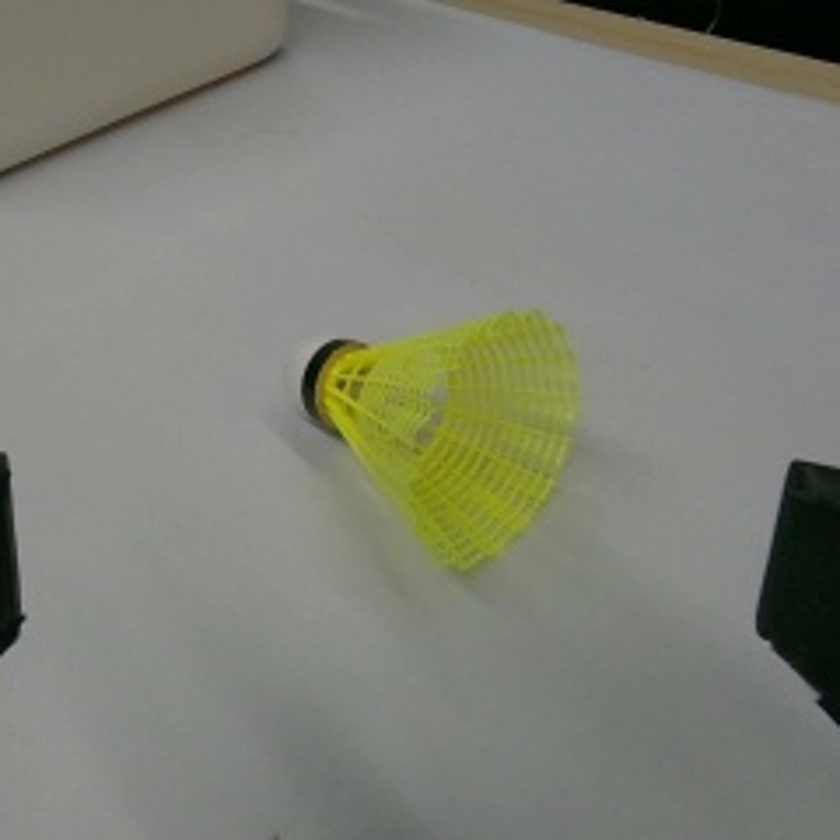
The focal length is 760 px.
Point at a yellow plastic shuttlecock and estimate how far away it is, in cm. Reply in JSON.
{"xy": [449, 404], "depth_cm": 22.3}
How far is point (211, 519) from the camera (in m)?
0.211
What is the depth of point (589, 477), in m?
0.206
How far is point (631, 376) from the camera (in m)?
0.230
